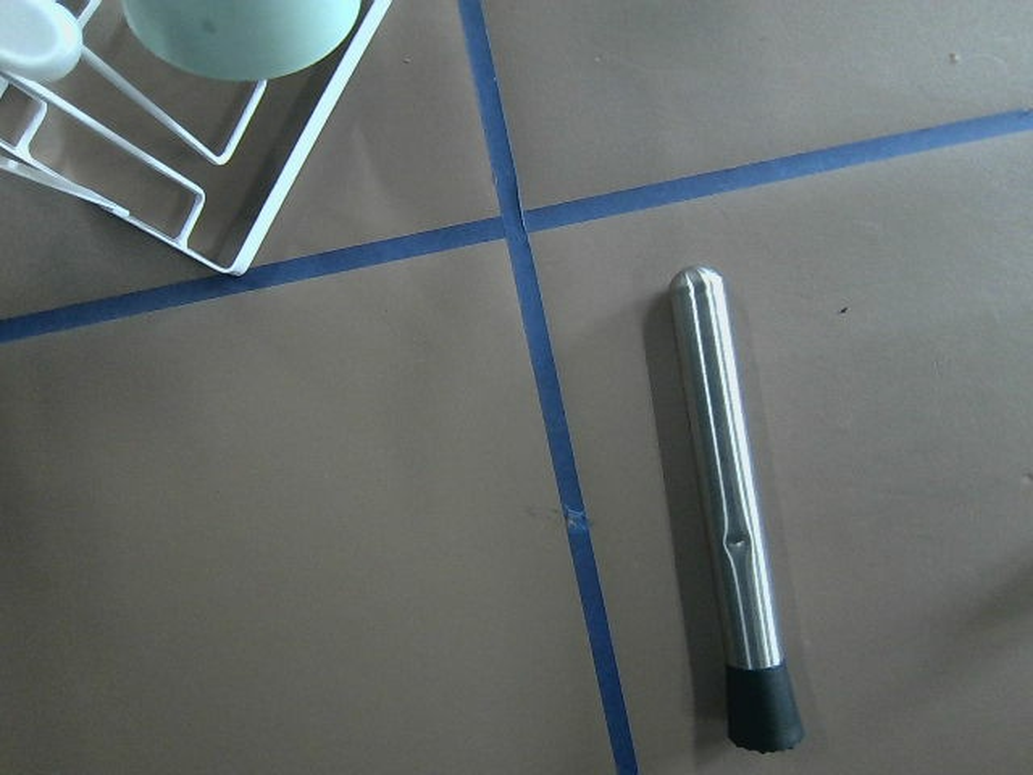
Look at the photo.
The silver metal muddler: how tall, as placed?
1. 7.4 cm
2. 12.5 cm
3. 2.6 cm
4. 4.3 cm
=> 3.
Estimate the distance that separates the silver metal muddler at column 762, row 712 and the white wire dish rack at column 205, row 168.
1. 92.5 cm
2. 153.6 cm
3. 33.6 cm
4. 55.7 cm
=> 3.
